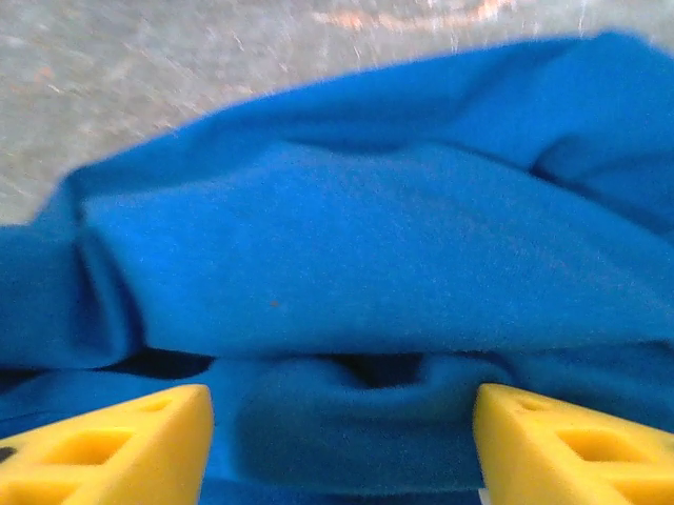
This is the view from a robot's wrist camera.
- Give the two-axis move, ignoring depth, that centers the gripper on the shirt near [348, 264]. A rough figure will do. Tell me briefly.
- Shift it 1 mm right and 25 mm up.
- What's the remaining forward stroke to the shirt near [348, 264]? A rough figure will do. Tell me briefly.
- Something like 21 mm.
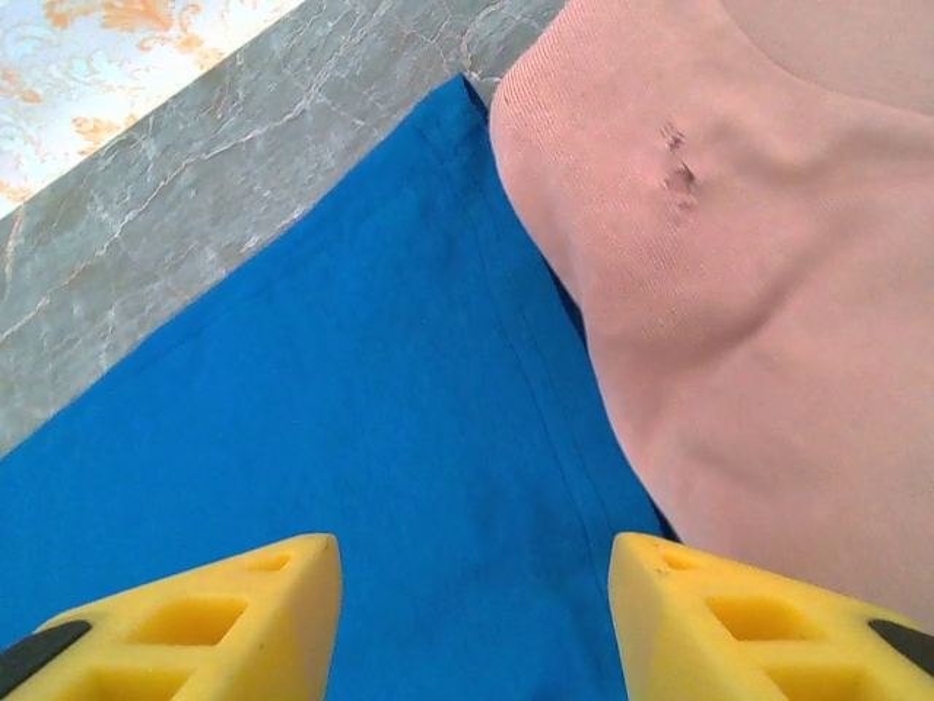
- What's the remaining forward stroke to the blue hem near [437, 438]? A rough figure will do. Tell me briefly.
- Something like 65 mm.
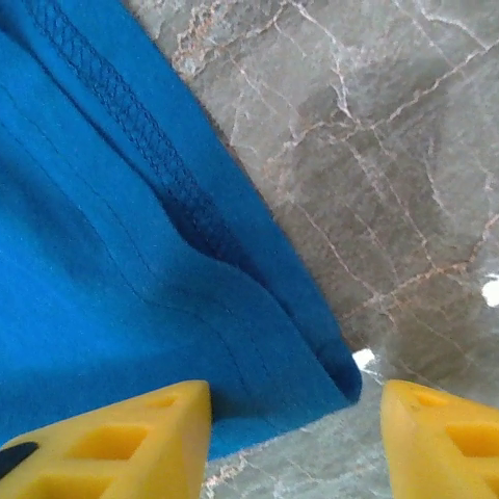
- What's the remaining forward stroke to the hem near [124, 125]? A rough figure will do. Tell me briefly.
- Something like 26 mm.
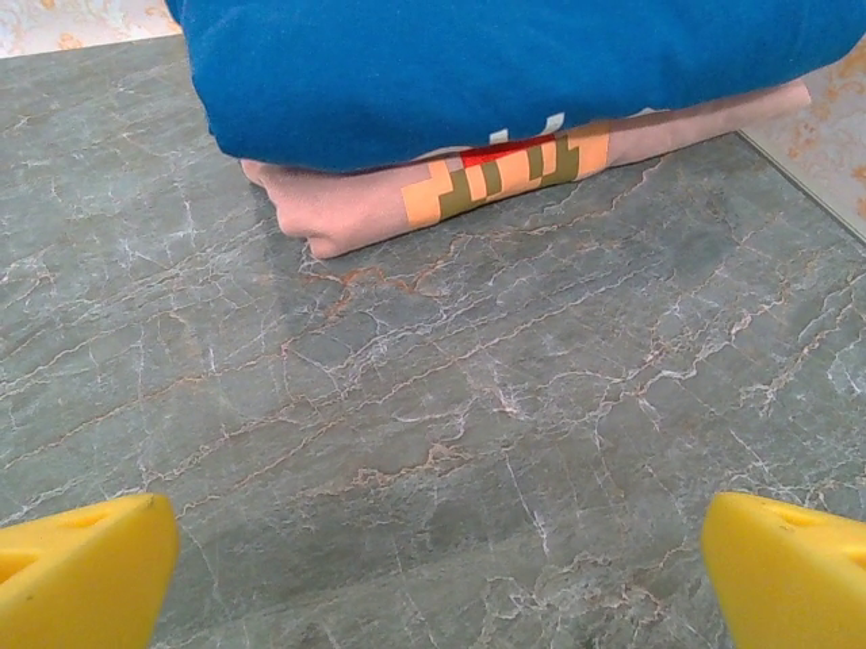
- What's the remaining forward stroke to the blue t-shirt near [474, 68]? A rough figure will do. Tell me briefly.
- Something like 127 mm.
